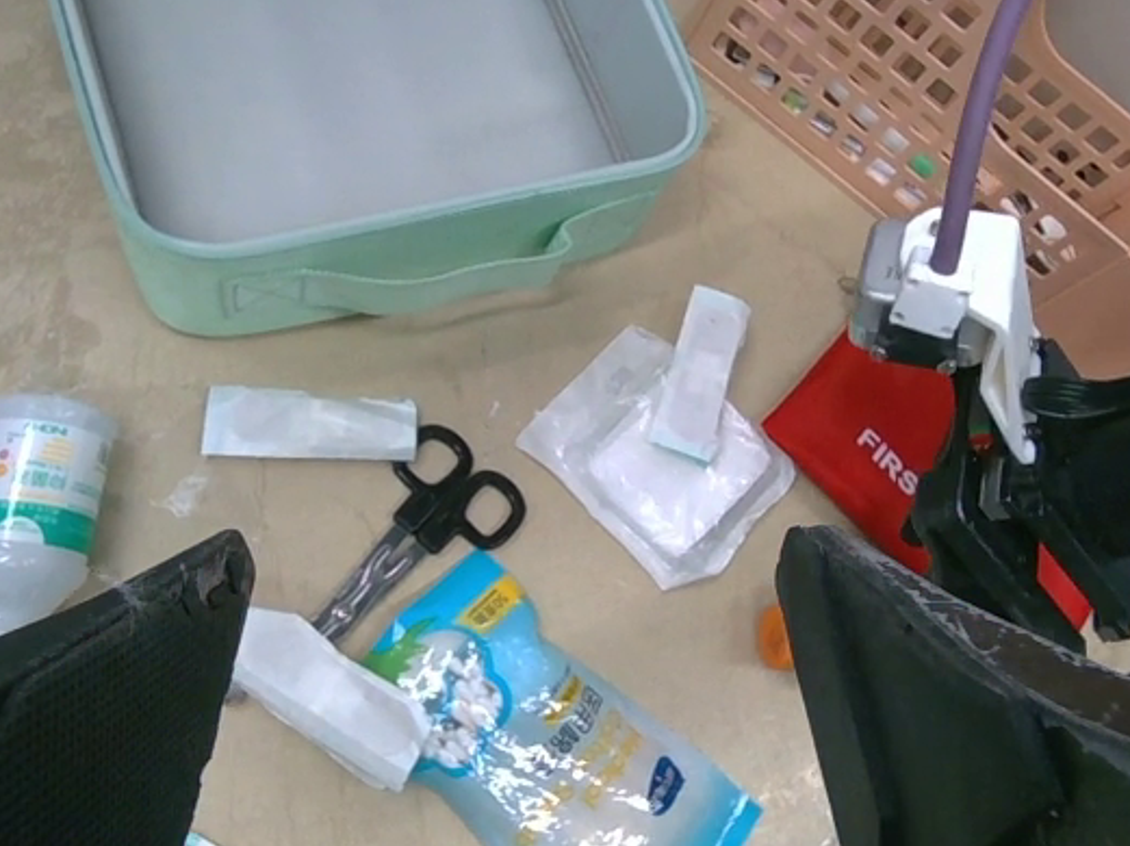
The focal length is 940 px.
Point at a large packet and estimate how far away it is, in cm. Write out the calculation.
Position in the image: (610, 816)
Edge pixels: (480, 837), (614, 693)
Apparent size = √((614 - 480)² + (837 - 693)²) = 197 px
True size ≈ 7.7 cm
Distance from the camera = focal length × true size / apparent size = 940 × 7.7 / 197 = 36.7 cm
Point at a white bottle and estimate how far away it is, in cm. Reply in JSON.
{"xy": [16, 565], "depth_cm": 31.9}
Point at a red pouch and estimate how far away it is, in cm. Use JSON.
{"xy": [857, 426], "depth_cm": 46.6}
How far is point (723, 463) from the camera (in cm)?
43.7
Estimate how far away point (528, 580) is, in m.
0.411
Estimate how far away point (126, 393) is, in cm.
38.9
